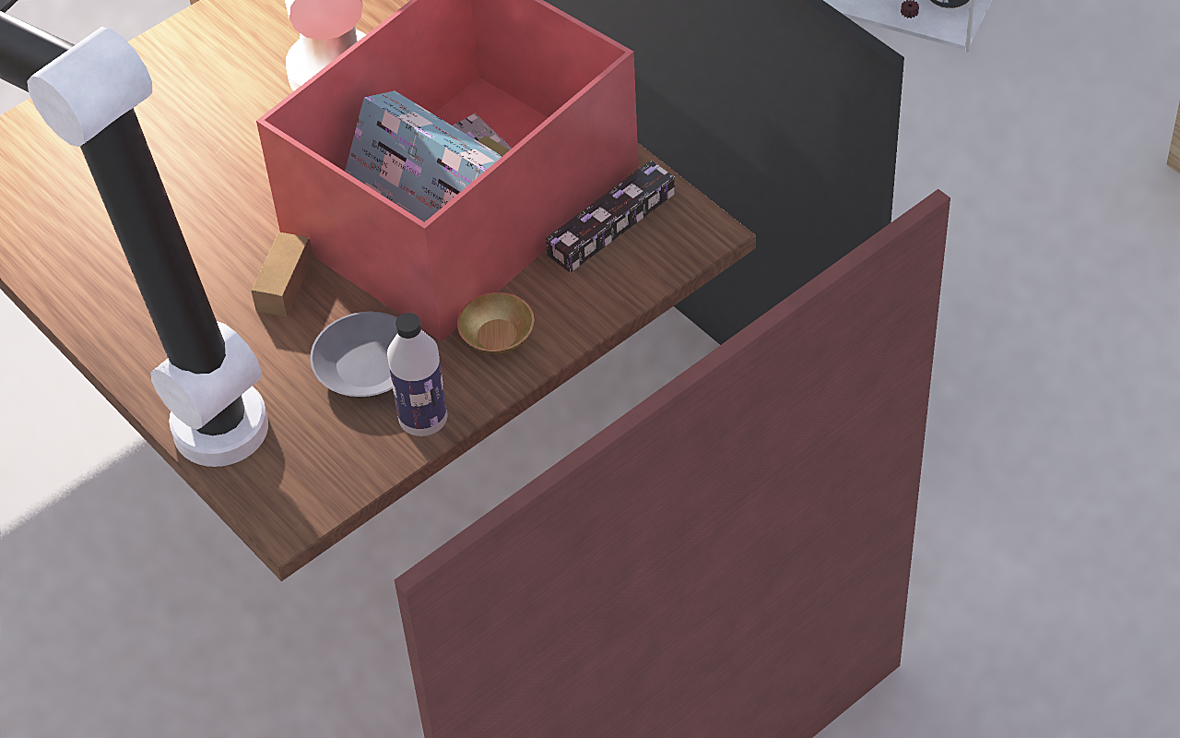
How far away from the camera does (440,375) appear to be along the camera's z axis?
2966 millimetres

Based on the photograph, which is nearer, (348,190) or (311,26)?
(348,190)

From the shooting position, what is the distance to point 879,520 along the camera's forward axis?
323.9 cm

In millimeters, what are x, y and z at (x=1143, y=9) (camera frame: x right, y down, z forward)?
(1044, -677, 4501)

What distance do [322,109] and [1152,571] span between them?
1.499 meters

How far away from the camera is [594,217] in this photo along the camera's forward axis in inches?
125.79

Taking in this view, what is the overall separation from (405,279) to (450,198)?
0.414 ft

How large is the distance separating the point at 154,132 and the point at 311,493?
694 mm

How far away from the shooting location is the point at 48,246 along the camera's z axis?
325.4cm

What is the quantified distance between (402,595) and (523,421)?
1445 mm

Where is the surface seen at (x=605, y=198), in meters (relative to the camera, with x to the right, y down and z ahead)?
(0.021, -0.229, 3.215)

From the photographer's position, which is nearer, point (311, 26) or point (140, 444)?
point (311, 26)

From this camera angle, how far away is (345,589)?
12.323 feet

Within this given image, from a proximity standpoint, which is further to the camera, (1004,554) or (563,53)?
(1004,554)

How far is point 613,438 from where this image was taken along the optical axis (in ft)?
8.573

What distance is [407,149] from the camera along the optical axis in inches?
123.51

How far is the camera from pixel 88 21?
4609mm
